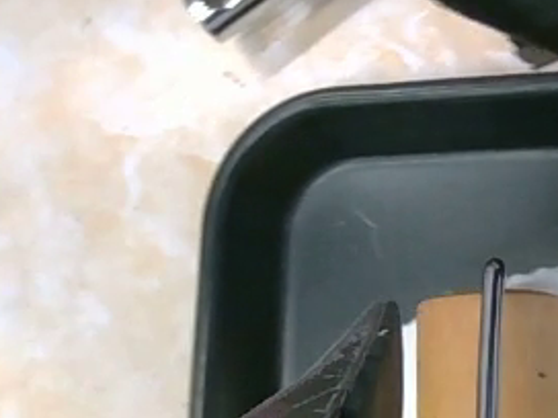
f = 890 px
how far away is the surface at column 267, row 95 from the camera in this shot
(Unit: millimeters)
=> 294 mm.
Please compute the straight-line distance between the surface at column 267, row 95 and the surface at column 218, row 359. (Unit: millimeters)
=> 86 mm.
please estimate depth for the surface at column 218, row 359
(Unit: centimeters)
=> 26.0 cm.
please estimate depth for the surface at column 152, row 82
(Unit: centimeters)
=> 31.4 cm.
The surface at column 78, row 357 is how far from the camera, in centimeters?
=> 30.5 cm.
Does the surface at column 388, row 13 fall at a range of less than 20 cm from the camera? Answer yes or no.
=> No.
